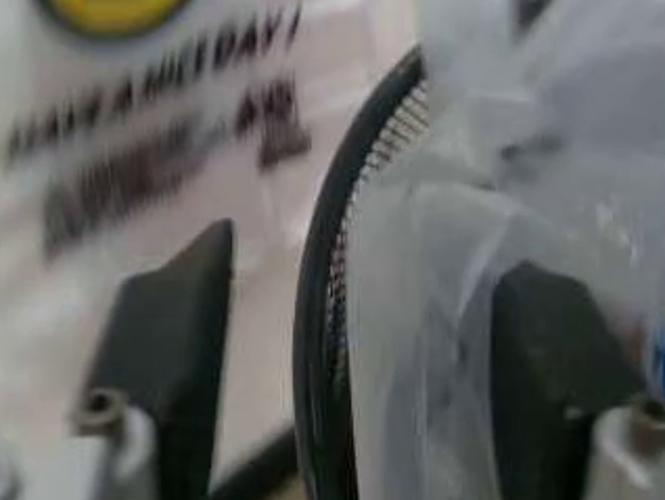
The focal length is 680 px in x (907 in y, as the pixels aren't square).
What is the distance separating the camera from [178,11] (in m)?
0.426

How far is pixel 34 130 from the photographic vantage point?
0.383m

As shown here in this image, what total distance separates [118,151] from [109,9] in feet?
0.219

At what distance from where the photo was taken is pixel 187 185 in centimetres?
46.0

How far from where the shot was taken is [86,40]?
15.28 inches

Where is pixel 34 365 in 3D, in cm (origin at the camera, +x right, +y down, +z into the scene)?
(-19.0, 5.5, 41.7)

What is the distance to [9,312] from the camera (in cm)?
40.2

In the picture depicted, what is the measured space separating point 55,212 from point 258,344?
0.216m

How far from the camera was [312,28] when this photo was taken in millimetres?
468

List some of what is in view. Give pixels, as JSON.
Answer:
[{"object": "trash bin", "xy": [329, 396]}]

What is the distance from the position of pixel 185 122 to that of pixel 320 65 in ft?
0.331

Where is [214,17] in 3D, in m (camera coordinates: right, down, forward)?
(-0.078, -0.113, 0.441)

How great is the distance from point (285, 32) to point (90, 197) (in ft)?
0.505

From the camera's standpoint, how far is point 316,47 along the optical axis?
474mm

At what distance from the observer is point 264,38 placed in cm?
45.9
